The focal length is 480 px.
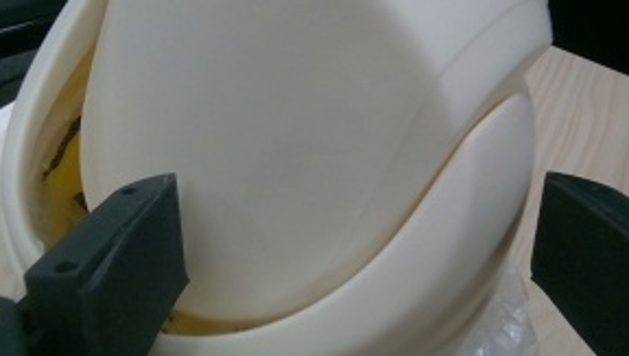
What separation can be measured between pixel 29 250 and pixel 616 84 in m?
0.442

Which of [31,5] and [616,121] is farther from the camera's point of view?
[31,5]

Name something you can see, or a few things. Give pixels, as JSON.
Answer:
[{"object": "swing lid", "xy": [309, 127]}]

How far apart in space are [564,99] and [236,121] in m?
0.361

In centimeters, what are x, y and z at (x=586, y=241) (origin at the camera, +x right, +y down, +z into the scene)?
(4.8, 1.1, 8.4)

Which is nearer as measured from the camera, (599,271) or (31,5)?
(599,271)

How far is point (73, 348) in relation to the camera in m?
0.062

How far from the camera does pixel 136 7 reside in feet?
0.329

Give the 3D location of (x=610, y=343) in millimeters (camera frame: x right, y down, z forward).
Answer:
(49, 27, 78)

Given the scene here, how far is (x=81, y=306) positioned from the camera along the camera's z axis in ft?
0.200

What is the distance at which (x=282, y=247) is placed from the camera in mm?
87

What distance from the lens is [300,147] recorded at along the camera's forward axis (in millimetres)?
83

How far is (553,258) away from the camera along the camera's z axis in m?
0.093

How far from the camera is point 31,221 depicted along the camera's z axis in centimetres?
9.6

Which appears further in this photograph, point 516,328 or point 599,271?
point 516,328

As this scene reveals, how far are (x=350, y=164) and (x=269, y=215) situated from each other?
0.061 ft

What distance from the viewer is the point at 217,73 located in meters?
0.089

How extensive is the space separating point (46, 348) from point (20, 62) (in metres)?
1.464
